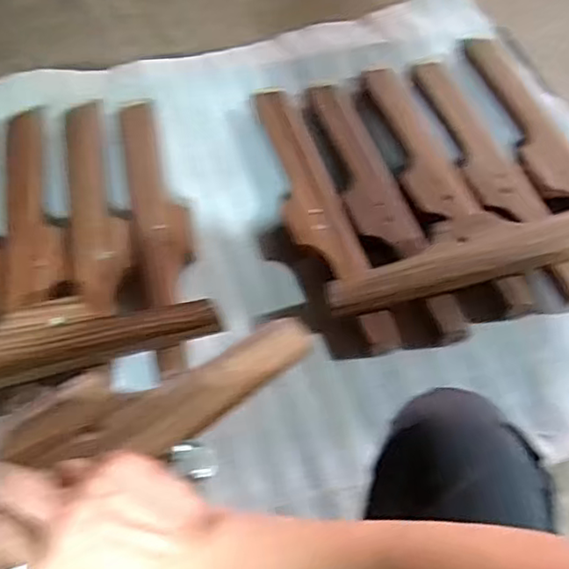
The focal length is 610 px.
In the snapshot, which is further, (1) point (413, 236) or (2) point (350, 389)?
(1) point (413, 236)

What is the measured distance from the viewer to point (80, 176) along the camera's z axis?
1015mm

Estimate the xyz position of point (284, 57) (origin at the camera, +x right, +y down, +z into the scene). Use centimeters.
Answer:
(-0.1, -45.9, 123.2)

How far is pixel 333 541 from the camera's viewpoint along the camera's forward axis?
331 millimetres

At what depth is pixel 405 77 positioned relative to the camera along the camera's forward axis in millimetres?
1154

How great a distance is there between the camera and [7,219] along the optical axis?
0.973 metres

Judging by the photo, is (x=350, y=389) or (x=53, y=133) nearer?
(x=350, y=389)

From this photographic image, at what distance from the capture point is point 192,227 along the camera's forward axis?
0.946m

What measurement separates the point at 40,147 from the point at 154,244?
0.337 meters

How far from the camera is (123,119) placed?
43.04 inches

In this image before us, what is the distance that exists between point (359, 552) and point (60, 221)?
0.754 meters

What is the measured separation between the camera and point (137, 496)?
0.350 metres

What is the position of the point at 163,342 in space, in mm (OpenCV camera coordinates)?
(-156, 75, 786)

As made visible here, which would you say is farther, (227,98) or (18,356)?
(227,98)

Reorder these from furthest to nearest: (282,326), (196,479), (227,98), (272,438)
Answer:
(227,98) > (272,438) > (282,326) > (196,479)

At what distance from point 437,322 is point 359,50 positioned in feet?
2.191

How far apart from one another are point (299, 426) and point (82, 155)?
0.610 meters

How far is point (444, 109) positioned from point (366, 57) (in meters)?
0.216

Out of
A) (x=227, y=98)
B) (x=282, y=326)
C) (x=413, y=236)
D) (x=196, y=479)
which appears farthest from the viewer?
(x=227, y=98)

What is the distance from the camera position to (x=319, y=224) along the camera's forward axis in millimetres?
922

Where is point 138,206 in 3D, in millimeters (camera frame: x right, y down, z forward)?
(-225, -119, 936)

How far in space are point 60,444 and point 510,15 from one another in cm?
175.3

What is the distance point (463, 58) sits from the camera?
1186 millimetres
